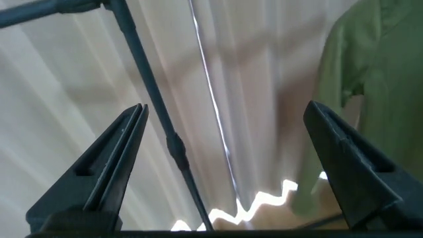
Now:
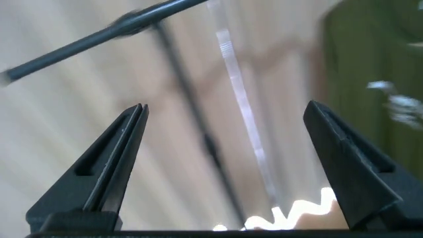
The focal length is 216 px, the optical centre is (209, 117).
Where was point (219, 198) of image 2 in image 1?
[182, 192]
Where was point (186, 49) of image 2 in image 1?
[152, 35]
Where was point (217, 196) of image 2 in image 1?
[181, 191]
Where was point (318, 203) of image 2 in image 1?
[279, 195]
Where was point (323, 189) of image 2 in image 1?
[285, 181]
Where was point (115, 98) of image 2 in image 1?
[66, 84]
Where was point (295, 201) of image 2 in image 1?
[257, 194]
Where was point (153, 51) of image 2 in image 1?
[113, 33]
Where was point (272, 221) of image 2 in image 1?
[234, 215]
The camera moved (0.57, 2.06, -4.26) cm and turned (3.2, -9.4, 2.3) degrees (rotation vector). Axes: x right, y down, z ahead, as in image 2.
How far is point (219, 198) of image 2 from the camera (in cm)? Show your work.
Same point in image 1: (182, 192)
Lens distortion: small
Without the rotation = (182, 192) rotated by (-3.2, 9.4, -2.3) degrees = (221, 206)
Shift in y = 206 − 198 = 8 px, too small to triangulate
Depth ≈ 94.4 cm
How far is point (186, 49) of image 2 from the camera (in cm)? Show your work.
Same point in image 1: (152, 35)
Lens distortion: small
Without the rotation = (152, 35) rotated by (-3.2, 9.4, -2.3) degrees = (187, 52)
Shift in y = 52 − 49 = 3 px, too small to triangulate
Depth ≈ 64.7 cm
